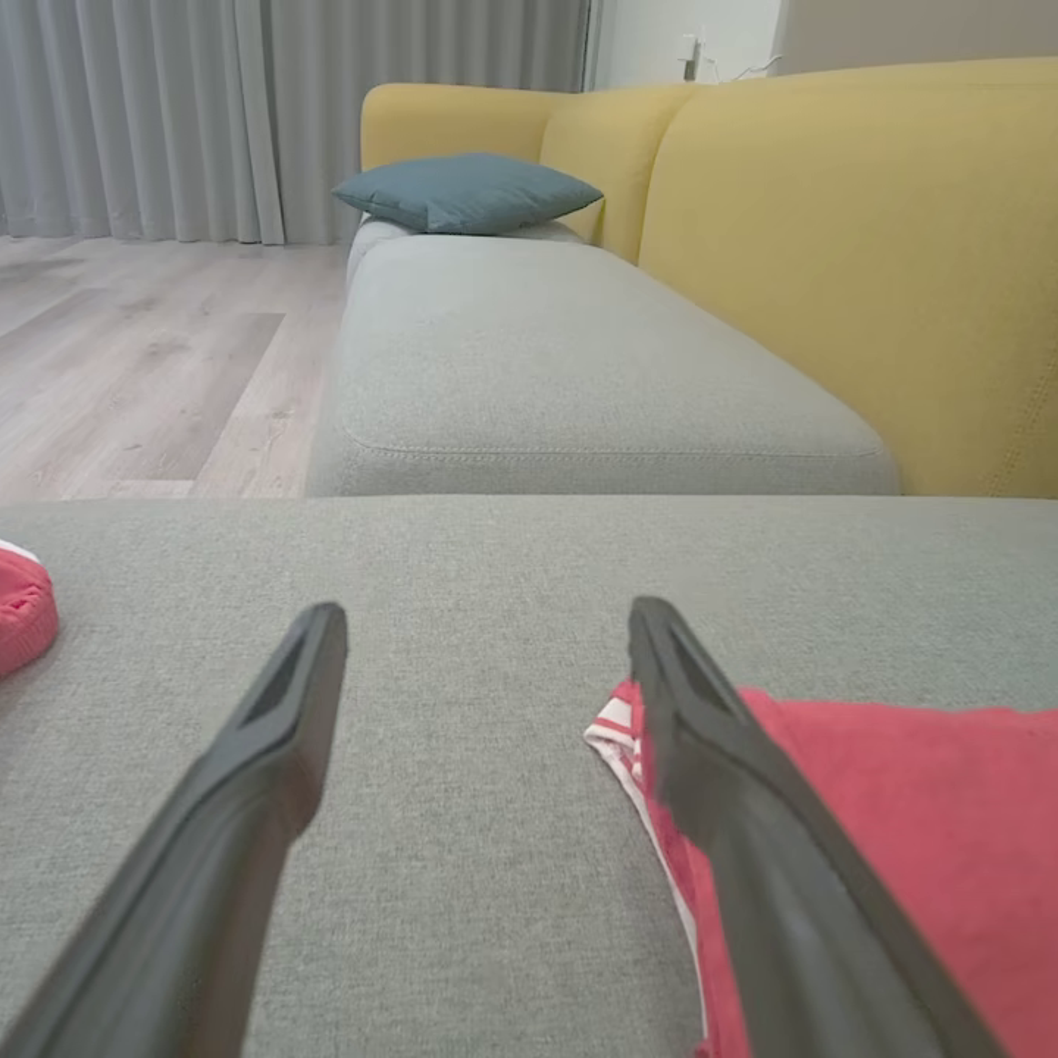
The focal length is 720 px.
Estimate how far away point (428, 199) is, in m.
1.552
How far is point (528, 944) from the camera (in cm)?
20.3
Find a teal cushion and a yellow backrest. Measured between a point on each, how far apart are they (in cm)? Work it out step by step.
Teal cushion: at (466, 193), depth ≈ 157.3 cm
Yellow backrest: at (1042, 247), depth ≈ 57.6 cm
Offset across the image ≈ 74.5 cm
Depth offset = 157.3 - 57.6 = 99.7 cm
Total distance = √(offset across the image² + depth offset²) = √(74.5² + 99.7²) = 124.5 cm
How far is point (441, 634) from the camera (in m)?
0.318
